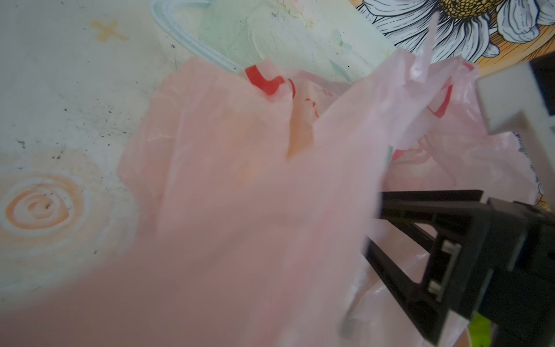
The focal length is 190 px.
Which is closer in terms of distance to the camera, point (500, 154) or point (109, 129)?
point (109, 129)

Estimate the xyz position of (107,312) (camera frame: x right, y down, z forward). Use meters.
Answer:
(-0.095, 0.080, 0.114)

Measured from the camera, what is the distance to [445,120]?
18.9 cm

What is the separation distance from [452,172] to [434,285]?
14.5cm

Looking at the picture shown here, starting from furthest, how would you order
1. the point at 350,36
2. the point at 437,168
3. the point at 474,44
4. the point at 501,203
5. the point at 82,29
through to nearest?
the point at 474,44 > the point at 350,36 > the point at 437,168 > the point at 82,29 > the point at 501,203

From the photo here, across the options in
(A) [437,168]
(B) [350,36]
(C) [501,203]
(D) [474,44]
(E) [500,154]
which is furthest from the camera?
(D) [474,44]

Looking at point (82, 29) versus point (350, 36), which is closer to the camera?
point (82, 29)

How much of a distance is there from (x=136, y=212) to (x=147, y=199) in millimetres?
11

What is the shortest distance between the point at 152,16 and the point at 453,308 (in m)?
0.29

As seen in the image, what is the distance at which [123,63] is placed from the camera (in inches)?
6.20

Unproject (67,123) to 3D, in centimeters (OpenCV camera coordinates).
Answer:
(-13.6, -2.7, 13.1)

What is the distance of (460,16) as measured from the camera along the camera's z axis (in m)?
0.38

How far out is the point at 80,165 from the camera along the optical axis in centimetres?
12.8

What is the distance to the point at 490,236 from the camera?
0.08 meters

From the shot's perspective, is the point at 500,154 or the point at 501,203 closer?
the point at 501,203

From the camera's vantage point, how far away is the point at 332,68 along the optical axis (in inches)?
11.66

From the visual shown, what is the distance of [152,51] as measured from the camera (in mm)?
172

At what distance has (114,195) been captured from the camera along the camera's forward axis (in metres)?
0.13

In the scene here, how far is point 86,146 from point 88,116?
21 millimetres

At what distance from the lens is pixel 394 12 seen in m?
0.39

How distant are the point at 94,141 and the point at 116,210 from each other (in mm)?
48

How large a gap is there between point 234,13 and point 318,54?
0.416 ft

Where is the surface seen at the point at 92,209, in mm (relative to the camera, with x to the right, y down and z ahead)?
(-114, 26, 125)
